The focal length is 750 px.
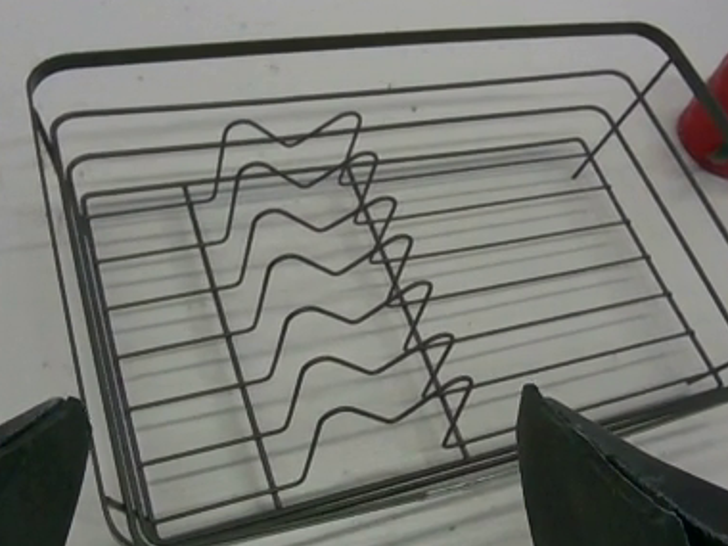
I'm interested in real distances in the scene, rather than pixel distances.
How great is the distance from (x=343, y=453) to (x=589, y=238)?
253 mm

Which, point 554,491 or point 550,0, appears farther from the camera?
point 550,0

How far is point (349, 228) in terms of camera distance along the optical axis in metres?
0.500

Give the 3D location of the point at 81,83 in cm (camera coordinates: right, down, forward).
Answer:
(-19.1, -12.7, 50.3)

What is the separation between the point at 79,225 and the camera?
44.0cm

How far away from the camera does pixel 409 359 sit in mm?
461

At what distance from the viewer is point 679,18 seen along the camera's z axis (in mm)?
727

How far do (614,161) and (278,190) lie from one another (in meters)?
0.275

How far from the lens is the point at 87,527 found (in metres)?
0.362

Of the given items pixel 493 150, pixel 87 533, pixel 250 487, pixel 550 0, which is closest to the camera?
pixel 87 533

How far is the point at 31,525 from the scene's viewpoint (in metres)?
0.117

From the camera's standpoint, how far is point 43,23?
52.1cm

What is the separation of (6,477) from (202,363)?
31.8 centimetres

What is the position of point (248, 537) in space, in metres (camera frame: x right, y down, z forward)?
(-0.056, 0.129, 0.354)

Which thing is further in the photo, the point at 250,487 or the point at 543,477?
the point at 250,487

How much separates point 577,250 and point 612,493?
1.526ft

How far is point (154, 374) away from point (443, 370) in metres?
0.174

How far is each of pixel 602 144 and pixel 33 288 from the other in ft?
1.370

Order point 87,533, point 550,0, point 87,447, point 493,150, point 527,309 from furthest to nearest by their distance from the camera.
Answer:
point 550,0
point 493,150
point 527,309
point 87,533
point 87,447

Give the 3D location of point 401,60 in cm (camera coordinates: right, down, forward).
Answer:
(2.9, -16.5, 59.6)

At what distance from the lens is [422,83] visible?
0.589m

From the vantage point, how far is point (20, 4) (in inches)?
20.69

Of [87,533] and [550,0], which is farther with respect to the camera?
[550,0]
